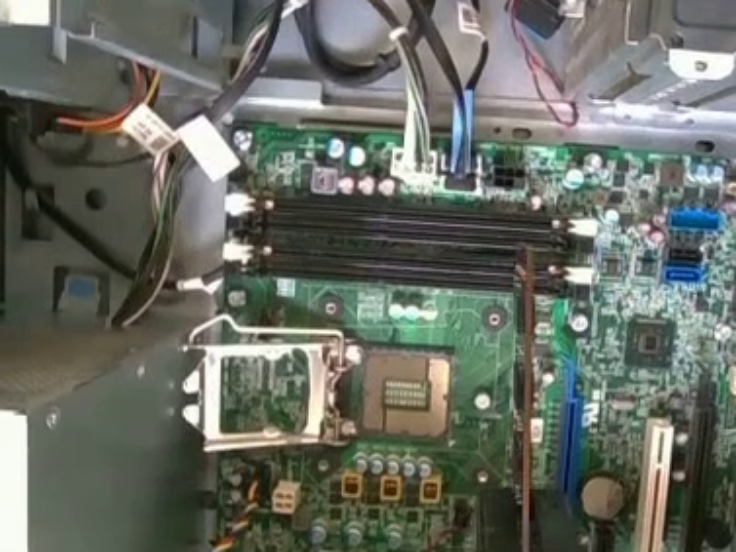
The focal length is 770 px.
What is the distance between the camera and the surface at column 82, row 441?
Answer:
Estimated at 263mm.
What's the camera's distance to the surface at column 284, row 430?
Answer:
The surface at column 284, row 430 sits about 361mm away.
Depth to the surface at column 711, row 342, please.
Answer:
It's roughly 339mm from the lens.
If I'm looking through this camera, how far away is the surface at column 139, row 236?
Answer:
It's roughly 377mm from the lens.
How far back from the lens is the surface at column 303, row 443?
Answer:
Its depth is about 360mm.
